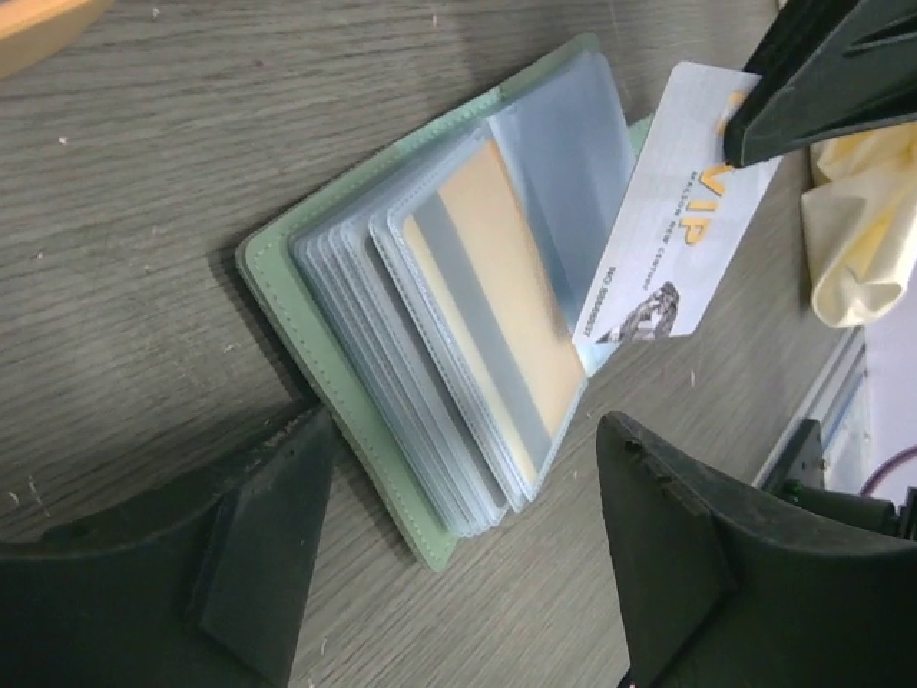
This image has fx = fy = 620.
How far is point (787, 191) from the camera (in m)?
0.420
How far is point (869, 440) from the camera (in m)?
0.648
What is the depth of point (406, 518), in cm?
16.3
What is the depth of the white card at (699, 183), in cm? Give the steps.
Actual span ≈ 8.3 cm
Endpoints: (641, 338), (741, 72)
Span in the image = √((741 - 641)² + (338 - 72)²) = 284 px
Depth = focal length × actual span / span in the image = 620 × 8.3 / 284 = 18.1 cm
